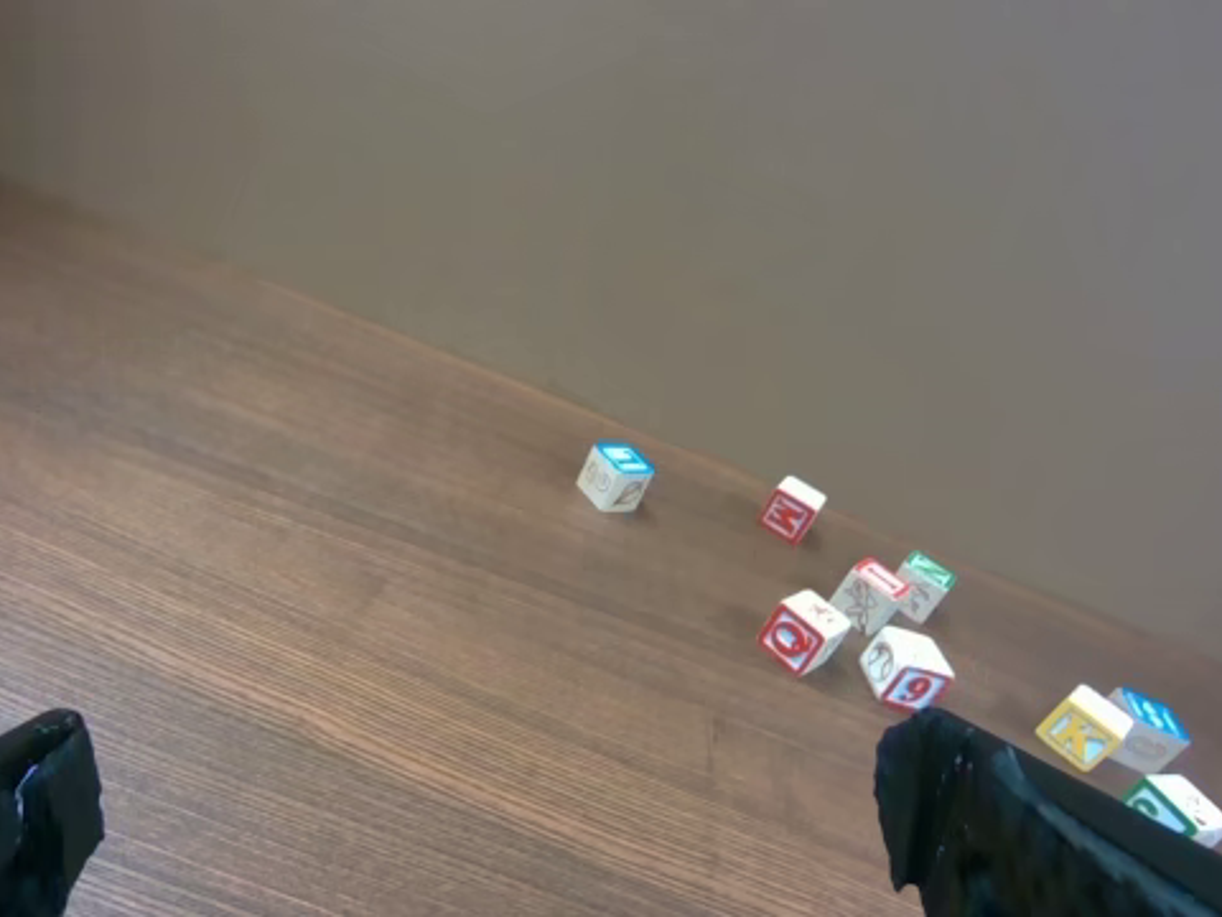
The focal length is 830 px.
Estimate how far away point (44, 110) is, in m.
0.618
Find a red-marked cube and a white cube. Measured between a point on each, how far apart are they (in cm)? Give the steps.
Red-marked cube: pixel (803, 632), depth ≈ 42.5 cm
White cube: pixel (617, 472), depth ≈ 49.7 cm
Gap across the image ≈ 11.9 cm
Depth gap = 49.7 − 42.5 = 7.2 cm
Total distance = √(gap across the image² + depth gap²) = √(11.9² + 7.2²) = 13.9 cm
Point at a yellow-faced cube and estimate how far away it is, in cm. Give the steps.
Position in the image: (1088, 724)
Opposite edges: (1062, 752), (1110, 703)
Apparent span = √((1110 − 1062)² + (752 − 703)²) = 69 px
True span ≈ 3.7 cm
Distance from the camera = focal length × true span / apparent span = 830 × 3.7 / 69 = 44.5 cm
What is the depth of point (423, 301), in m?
0.625
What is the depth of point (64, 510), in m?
0.352
